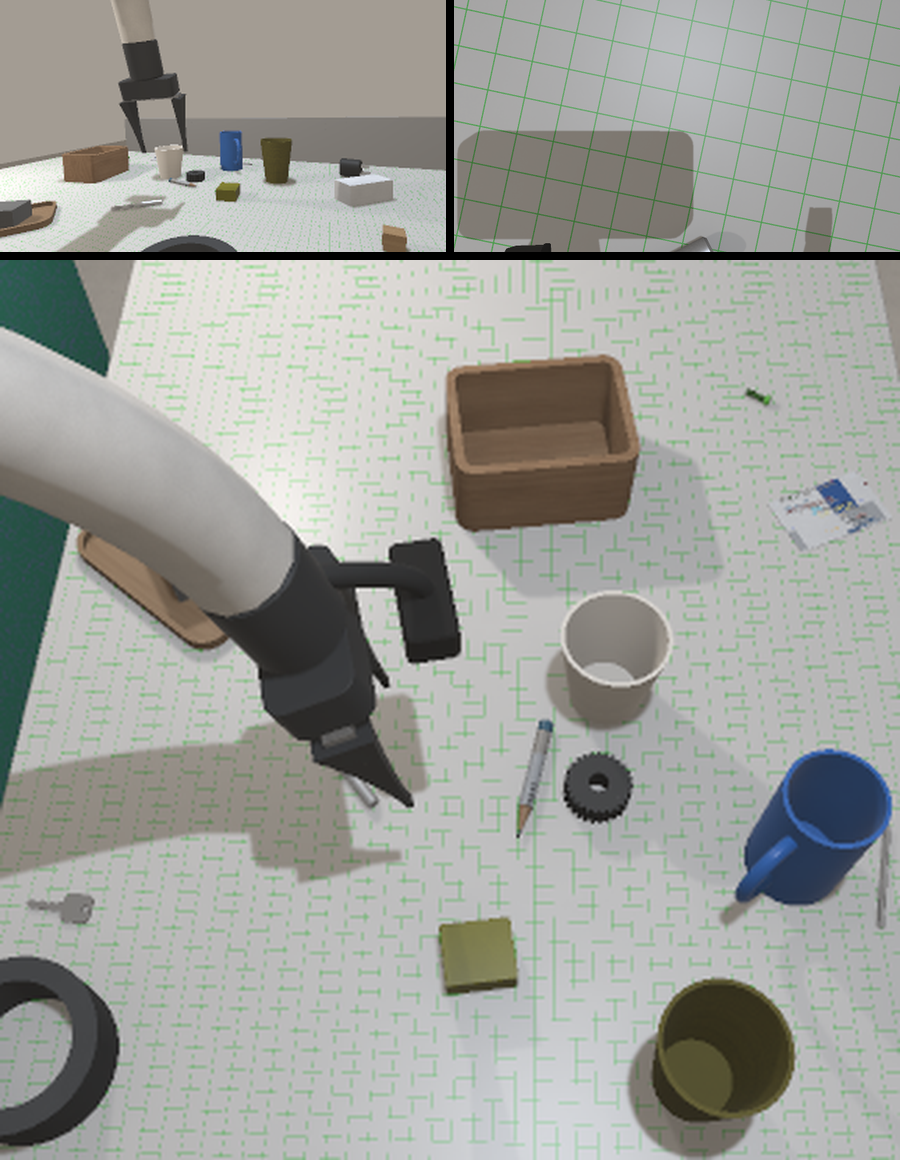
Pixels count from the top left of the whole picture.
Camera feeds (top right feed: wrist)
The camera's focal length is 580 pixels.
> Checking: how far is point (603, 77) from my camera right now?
It's 0.200 metres away.
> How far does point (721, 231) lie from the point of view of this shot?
Somewhere near 0.204 metres.
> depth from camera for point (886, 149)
I'd say 0.207 metres.
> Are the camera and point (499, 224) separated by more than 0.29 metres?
no
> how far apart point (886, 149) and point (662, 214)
About 0.083 metres.
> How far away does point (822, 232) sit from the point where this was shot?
Its depth is about 0.206 metres.
